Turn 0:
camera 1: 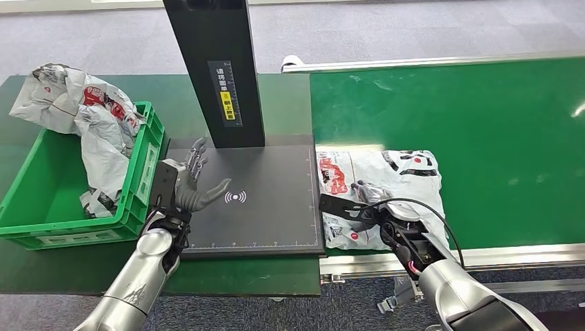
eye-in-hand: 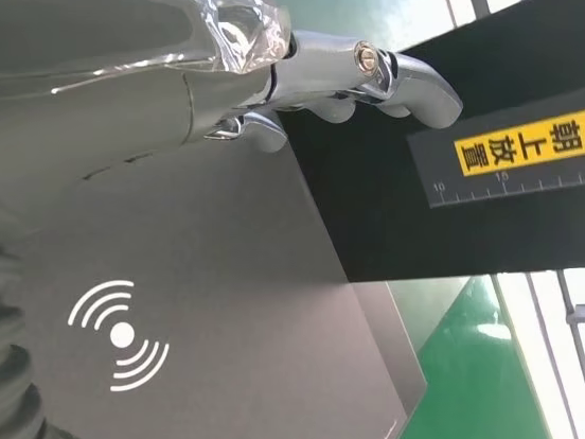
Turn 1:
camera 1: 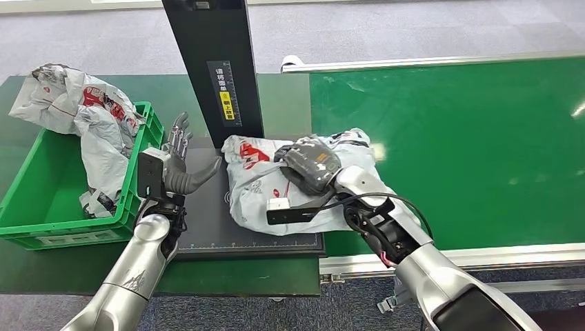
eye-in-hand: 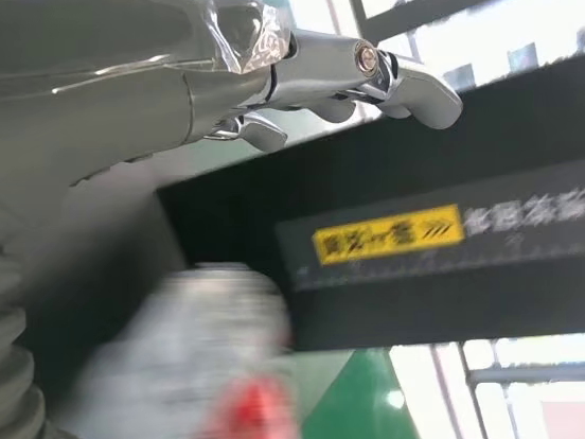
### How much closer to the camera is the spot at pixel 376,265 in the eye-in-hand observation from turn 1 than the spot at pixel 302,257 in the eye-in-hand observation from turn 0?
4.5 cm

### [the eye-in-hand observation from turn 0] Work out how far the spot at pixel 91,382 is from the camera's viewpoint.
19.2 cm

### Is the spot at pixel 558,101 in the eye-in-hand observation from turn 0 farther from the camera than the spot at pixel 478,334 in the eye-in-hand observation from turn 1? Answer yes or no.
no

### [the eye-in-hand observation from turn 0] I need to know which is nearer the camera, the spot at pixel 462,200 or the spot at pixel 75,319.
the spot at pixel 75,319

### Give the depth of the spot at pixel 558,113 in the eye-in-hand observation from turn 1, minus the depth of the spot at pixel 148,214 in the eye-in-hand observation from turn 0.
-4.5 cm

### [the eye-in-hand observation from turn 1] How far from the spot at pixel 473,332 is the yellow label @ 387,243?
6.3 cm

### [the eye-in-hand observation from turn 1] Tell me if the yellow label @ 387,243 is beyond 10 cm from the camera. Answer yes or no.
yes

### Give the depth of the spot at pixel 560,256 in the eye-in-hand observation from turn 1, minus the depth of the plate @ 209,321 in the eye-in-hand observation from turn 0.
-4.3 cm

